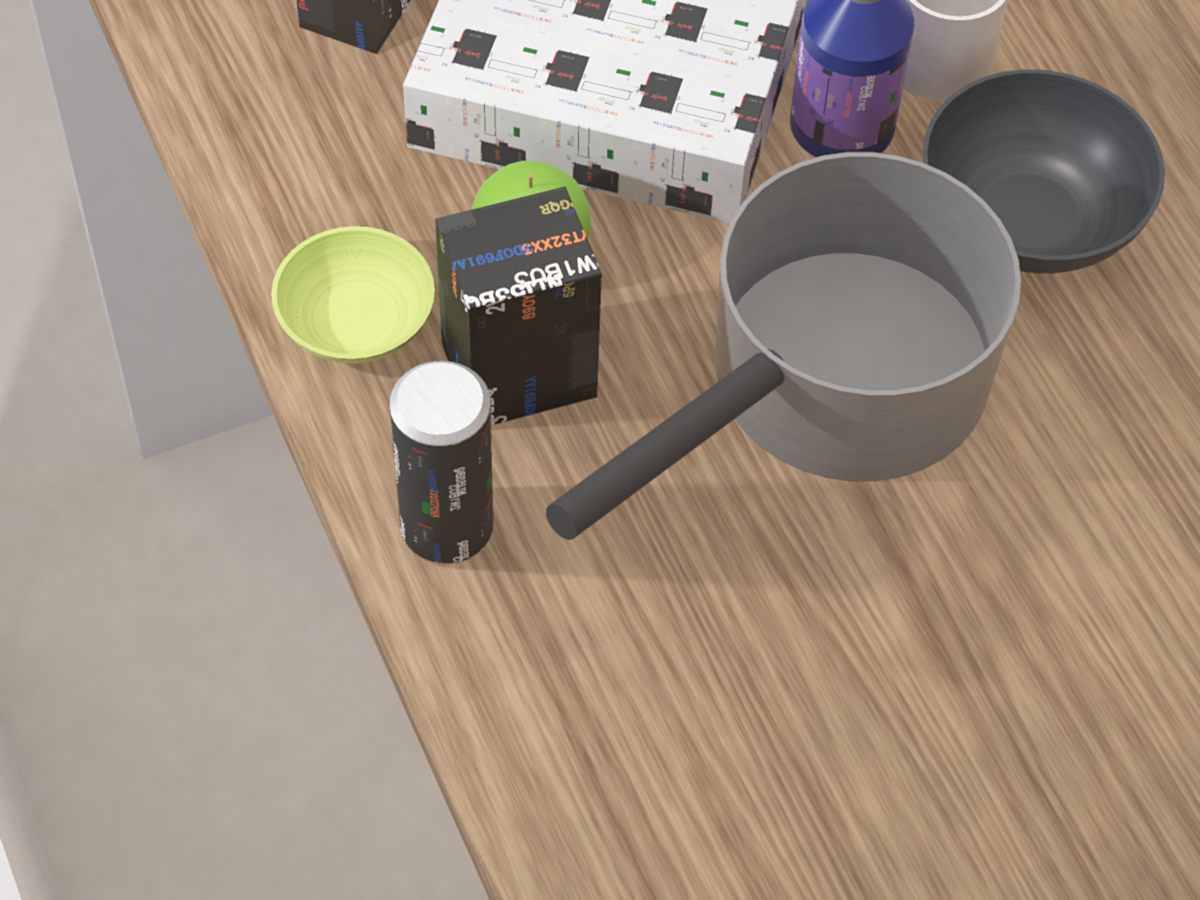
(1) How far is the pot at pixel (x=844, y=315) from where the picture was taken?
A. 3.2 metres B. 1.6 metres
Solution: B
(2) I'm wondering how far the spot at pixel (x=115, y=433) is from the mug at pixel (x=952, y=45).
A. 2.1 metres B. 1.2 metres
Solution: B
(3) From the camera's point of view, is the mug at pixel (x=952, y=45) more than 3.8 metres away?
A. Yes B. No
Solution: B
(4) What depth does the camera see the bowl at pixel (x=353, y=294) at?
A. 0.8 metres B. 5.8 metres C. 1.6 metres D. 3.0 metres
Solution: C
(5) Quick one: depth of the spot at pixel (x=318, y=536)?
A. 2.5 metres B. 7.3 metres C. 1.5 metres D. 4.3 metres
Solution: A
